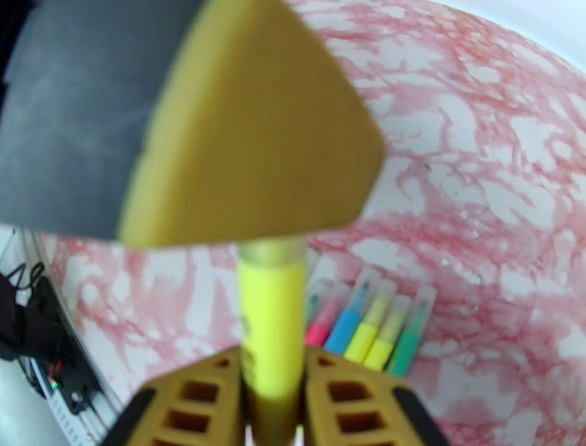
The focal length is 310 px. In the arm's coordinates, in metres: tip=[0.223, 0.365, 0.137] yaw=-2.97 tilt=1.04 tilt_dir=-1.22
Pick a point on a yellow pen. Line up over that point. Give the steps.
Yellow pen: pixel (271, 308)
Spot straight below the gripper: (284, 364)
Offset right in the picture: about 0.009 m (measured in the arm's xy plane; from this camera angle, the point appears left of the landing spot)
Offset up in the picture: about 0.011 m
Picture right, in the arm's axes = (cos(yaw), sin(yaw)) = (cos(-2.97), sin(-2.97)) = (-0.985, -0.171)
Picture up, in the arm's axes = (-sin(yaw), cos(yaw)) = (0.171, -0.985)
Move = offset right * picture right + offset up * picture up = 0.009 * (-0.985, -0.171) + 0.011 * (0.171, -0.985) = (-0.007, -0.012) m
Target = tip + move = (0.223, 0.365) + (-0.007, -0.012) = (0.216, 0.353) m
Distance to move = sqrt((-0.007)^2 + (-0.012)^2) = 0.014 m
Lined up already (within 0.02 m)? 0.014 < 0.02, so yes
